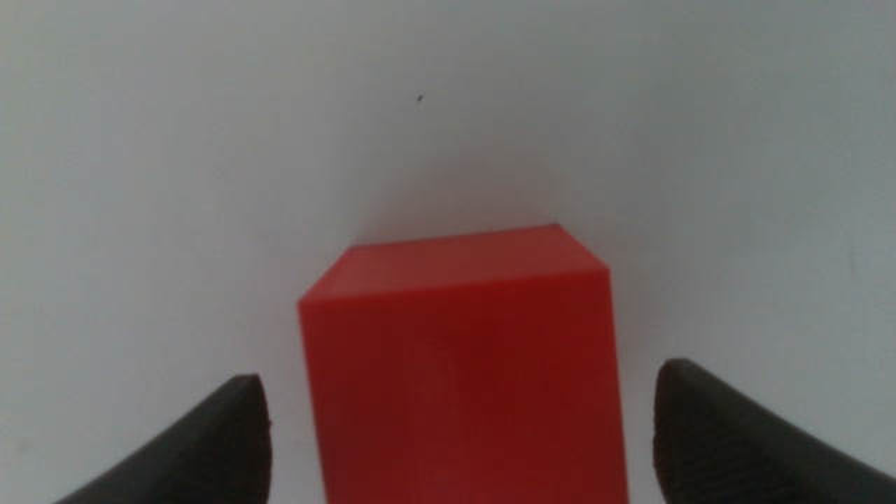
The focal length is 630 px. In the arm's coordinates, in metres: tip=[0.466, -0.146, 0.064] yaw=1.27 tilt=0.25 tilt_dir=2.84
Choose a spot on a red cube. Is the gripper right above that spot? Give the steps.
Red cube: at (462, 370)
Where the gripper would land: (474, 407)
Gap right in the image ≈ -0.002 m
Gap up in the image ≈ 0.011 m
Image right, in the arm's axes = (cos(yaw), sin(yaw)) = (cos(1.27), sin(1.27)) = (0.296, 0.955)
Image up, in the arm's axes = (-sin(yaw), cos(yaw)) = (-0.955, 0.296)
Move = gap right · image right + gap up · image up = -0.002 · (0.296, 0.955) + 0.011 · (-0.955, 0.296) = (-0.011, 0.001) m
New position = tip + move = (0.466, -0.146) + (-0.011, 0.001) = (0.455, -0.145) m
Length of the move = √((-0.011)² + 0.001²) = 0.011 m
Lined up (within 0.02 m)? 0.011 < 0.02, so yes
